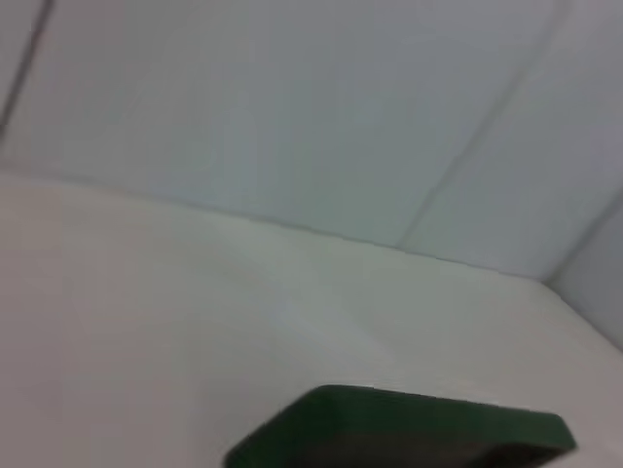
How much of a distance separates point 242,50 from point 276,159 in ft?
0.326

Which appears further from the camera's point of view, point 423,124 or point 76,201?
point 423,124

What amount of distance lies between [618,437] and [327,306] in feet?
1.065

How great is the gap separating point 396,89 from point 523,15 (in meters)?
0.130

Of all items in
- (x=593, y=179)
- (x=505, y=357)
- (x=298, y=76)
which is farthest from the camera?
(x=593, y=179)

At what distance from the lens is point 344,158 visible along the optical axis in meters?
0.496

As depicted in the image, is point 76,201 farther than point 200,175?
No

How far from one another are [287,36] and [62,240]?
0.191 metres

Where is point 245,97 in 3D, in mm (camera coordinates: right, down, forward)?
(-41, -95, 403)

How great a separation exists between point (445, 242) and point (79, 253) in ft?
1.490

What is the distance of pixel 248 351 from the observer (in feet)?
1.098

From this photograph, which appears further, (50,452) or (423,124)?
(423,124)

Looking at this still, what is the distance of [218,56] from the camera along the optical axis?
373 mm

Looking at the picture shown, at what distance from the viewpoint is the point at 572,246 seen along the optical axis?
0.880 metres

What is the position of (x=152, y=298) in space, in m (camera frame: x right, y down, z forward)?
(-0.084, 0.034, 0.325)

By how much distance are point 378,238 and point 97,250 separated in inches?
12.90

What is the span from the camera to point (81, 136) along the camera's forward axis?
1.183ft

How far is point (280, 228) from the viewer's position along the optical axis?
1.671 ft

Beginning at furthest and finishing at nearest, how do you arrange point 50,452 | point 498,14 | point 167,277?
point 498,14 → point 167,277 → point 50,452

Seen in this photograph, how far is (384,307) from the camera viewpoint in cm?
49.2

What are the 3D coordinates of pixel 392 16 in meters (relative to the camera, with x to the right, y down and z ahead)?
(0.062, -0.157, 0.426)

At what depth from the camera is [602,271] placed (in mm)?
850

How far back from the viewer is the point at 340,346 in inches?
15.63
